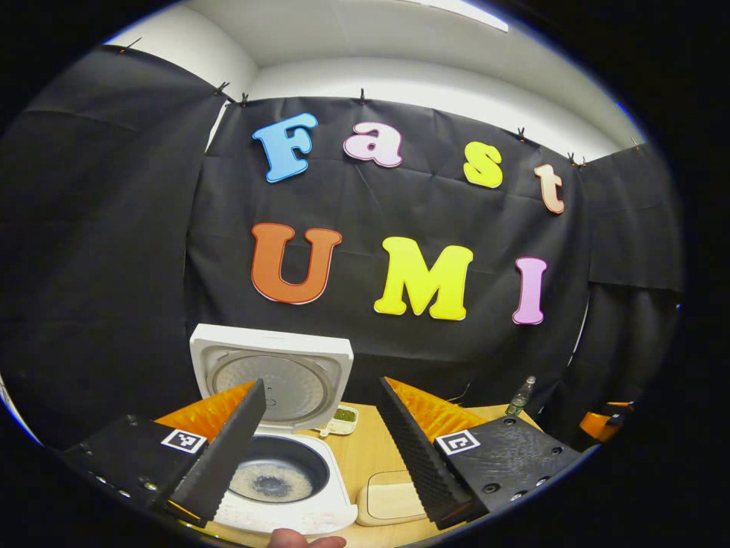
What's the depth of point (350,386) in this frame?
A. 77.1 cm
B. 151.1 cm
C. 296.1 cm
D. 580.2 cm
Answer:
A
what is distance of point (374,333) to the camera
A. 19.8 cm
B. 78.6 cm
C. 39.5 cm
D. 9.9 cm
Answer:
B
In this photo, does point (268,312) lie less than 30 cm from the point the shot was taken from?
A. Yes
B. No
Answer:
B
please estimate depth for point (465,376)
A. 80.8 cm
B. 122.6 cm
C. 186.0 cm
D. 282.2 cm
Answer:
A
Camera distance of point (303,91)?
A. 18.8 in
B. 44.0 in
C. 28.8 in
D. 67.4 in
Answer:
C
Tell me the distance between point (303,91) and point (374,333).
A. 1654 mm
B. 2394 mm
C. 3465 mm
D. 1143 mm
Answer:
D
